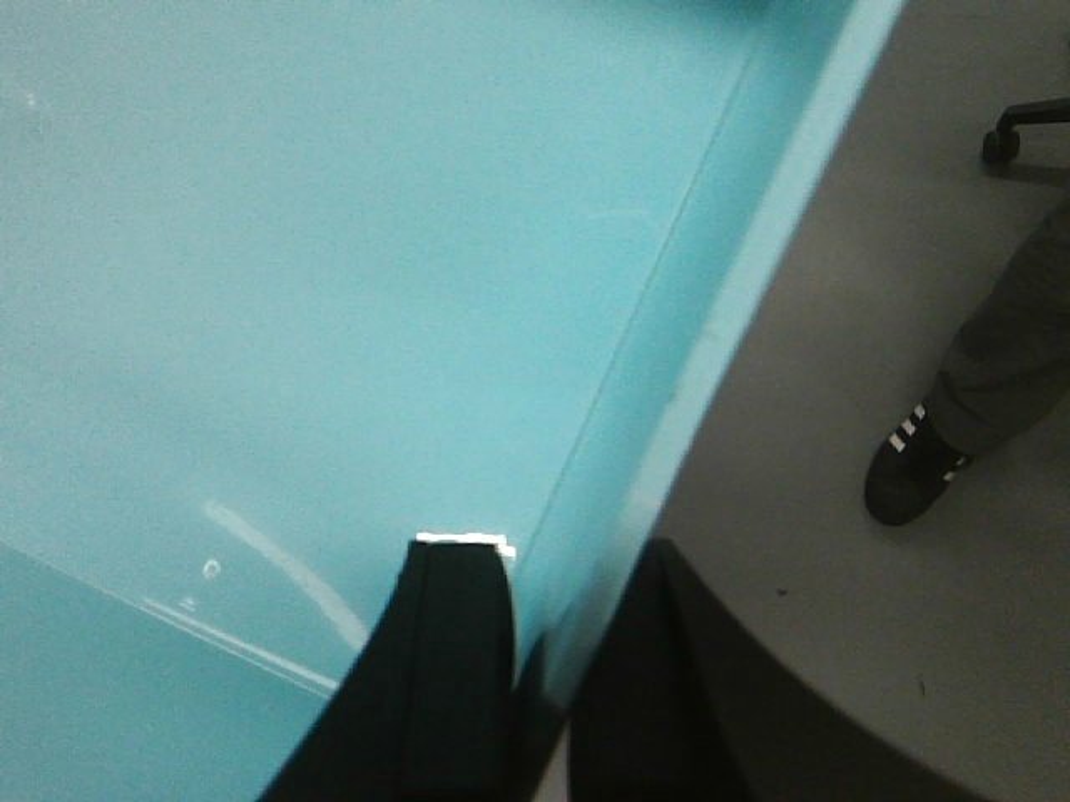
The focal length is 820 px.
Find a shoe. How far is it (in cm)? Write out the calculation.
Pixel: (912, 472)
Edges: (882, 445), (938, 495)
Size in pixels = sqrt((938 - 882)**2 + (495 - 445)**2) = 75 px
Actual size ~ 10.2 cm
Depth = focal length * actual size / size in pixels = 820 * 10.2 / 75 = 111.5 cm
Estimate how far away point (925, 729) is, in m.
1.152
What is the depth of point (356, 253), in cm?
18.1
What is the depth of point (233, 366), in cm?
18.7
